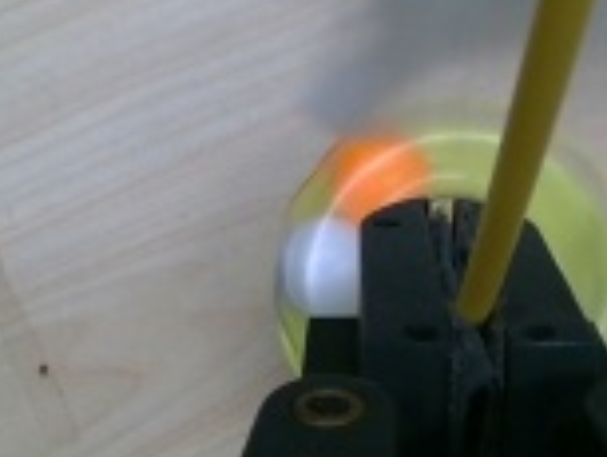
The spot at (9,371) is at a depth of 260 millimetres.
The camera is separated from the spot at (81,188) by 266 millimetres.
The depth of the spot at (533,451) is 82 millimetres.
